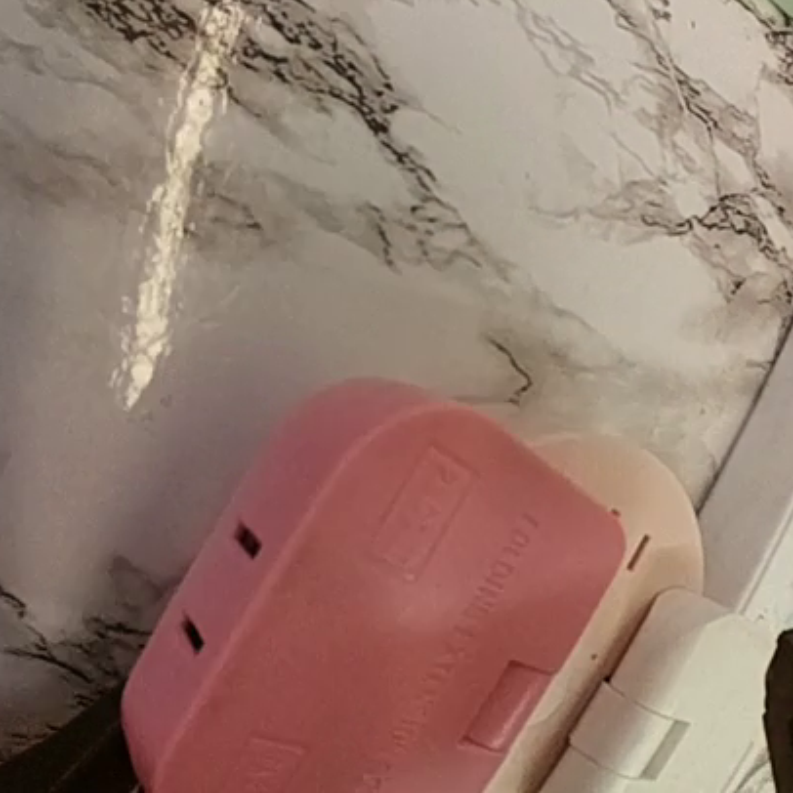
> After a horizontal flip of this frame, like a selfie preview, where would the round pale-pink socket at (645, 510) appear: left or right?
left
> If the picture were mirrored top-to-bottom, would the round pale-pink socket at (645, 510) then sit nearer the top edge than the white adapter block at (668, 725)?
no
> A curtain is raised over the photo from its bottom edge. Which of the round pale-pink socket at (645, 510) or the white adapter block at (668, 725) gets covered first?
the white adapter block
> If a robot mixed up left and right and fetched what it thought was the right one of the white adapter block at (668, 725) and the pink plug at (372, 608) in this image, which would it bring, the pink plug at (372, 608) or the white adapter block at (668, 725)?
the pink plug
> Which of the pink plug at (372, 608) or the white adapter block at (668, 725) would a ball rolled straight from the camera at constant speed take longer to hit, if aimed at each in turn?
the white adapter block
> Suppose the pink plug at (372, 608) stays put and the white adapter block at (668, 725) gets nudged away from it. Seen from the camera, does the white adapter block at (668, 725) slide left or right?
right
